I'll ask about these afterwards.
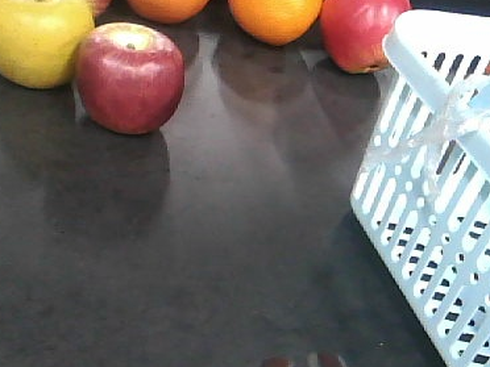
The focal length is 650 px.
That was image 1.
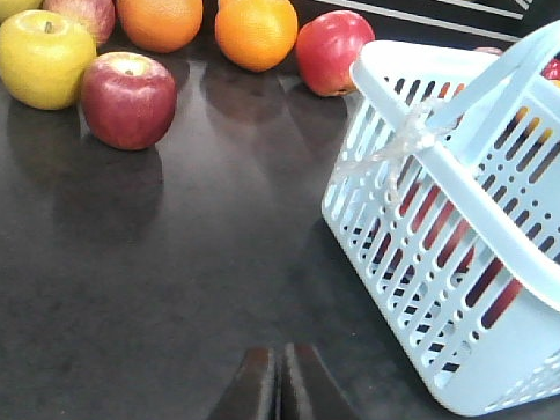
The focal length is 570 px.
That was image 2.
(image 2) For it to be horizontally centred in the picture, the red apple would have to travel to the right.
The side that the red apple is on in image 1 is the left.
